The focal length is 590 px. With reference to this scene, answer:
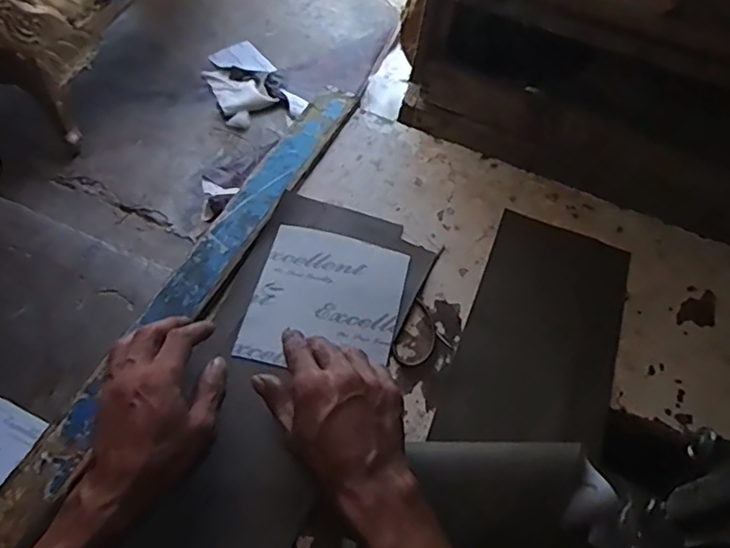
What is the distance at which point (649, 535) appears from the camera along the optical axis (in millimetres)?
477

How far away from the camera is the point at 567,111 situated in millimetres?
741

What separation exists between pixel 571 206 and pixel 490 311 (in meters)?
0.174

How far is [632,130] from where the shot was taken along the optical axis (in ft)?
2.387

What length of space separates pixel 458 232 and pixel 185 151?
4.241 ft

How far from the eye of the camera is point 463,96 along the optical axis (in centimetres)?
73.2

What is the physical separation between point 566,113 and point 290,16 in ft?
5.409

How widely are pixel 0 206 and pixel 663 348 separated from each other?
1.448 meters

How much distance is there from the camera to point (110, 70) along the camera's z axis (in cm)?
183.3

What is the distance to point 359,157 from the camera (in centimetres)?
68.9

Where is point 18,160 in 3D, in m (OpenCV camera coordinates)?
(-0.964, -0.315, 1.628)

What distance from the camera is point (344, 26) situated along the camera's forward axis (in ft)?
6.829

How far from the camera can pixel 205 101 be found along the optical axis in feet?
6.040

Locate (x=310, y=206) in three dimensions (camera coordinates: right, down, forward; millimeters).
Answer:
(-60, -74, 643)

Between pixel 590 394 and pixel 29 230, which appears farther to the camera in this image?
pixel 29 230

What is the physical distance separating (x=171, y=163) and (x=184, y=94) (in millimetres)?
284

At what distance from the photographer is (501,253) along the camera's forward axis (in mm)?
624

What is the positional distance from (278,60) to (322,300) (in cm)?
159.3

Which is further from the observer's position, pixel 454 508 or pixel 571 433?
pixel 571 433

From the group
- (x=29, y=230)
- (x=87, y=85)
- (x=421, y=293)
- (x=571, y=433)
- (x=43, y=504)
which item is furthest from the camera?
(x=87, y=85)

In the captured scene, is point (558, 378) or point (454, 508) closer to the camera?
point (454, 508)

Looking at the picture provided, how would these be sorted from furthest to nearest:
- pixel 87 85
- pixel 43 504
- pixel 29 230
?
pixel 87 85 > pixel 29 230 > pixel 43 504

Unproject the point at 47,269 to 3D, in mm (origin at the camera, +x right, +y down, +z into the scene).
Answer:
(-727, -10, 1340)
